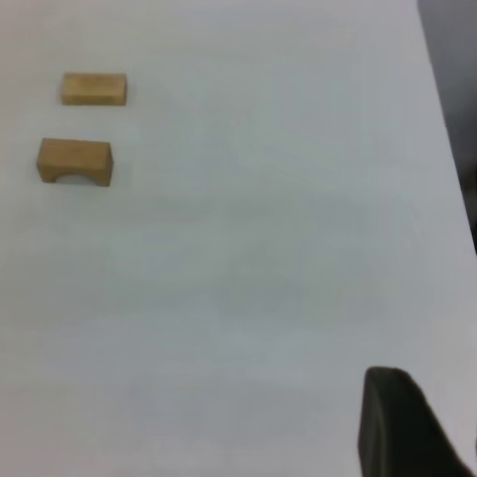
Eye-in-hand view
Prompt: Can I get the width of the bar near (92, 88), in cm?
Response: 3.3 cm

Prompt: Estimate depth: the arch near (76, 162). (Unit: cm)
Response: 53.8 cm

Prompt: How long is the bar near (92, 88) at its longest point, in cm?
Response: 6.4 cm

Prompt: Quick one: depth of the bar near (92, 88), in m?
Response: 0.609 m

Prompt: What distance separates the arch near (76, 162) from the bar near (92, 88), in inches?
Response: 4.3 in

